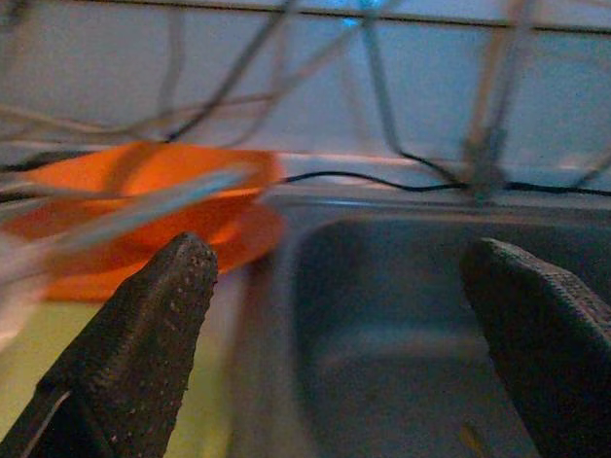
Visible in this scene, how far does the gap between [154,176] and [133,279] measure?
331 mm

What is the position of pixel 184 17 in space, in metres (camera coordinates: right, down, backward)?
(-0.129, -0.226, -0.413)

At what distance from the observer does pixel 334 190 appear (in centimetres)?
47.5

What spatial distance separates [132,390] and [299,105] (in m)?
0.434

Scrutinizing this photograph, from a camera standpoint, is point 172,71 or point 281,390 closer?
point 281,390

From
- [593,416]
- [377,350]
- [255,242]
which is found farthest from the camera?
[377,350]

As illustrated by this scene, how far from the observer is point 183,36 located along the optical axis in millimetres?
421

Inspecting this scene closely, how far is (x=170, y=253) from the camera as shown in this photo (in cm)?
8.5

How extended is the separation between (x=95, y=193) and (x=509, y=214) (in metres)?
0.425

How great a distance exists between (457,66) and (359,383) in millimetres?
370

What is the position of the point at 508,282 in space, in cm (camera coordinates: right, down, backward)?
(4.3, 1.1, -8.3)

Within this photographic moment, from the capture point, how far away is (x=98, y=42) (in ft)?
1.402

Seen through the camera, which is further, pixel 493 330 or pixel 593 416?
pixel 493 330

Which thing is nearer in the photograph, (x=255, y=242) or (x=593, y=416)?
(x=593, y=416)

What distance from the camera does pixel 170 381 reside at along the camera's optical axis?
7.2 cm

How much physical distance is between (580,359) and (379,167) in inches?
17.44

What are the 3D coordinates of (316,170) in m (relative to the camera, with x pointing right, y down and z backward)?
(0.014, -0.073, -0.495)

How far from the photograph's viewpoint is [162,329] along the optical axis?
7.1 centimetres

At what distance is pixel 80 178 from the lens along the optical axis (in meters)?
0.332

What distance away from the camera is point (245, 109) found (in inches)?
18.05

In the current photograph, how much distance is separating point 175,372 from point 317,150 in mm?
437

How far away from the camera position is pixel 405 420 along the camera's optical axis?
390 mm

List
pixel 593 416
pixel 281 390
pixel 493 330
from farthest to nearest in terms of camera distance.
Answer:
pixel 281 390 > pixel 493 330 > pixel 593 416
